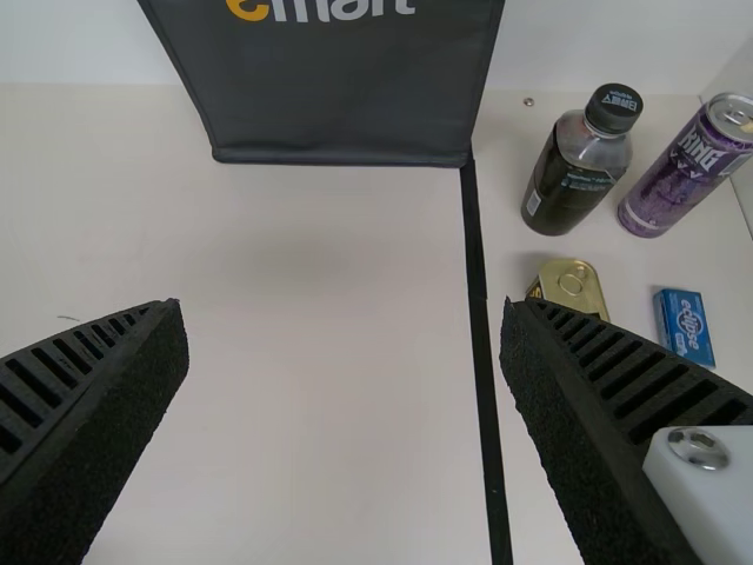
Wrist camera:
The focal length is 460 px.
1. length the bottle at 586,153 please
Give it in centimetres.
16.1 centimetres
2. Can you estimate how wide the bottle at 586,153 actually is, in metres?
0.070 metres
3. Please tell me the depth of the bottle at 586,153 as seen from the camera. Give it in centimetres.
39.5 centimetres
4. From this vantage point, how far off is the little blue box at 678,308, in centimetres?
45.1 centimetres
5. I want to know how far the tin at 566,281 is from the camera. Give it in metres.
0.432 metres
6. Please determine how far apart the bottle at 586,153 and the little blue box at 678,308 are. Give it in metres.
0.188 metres
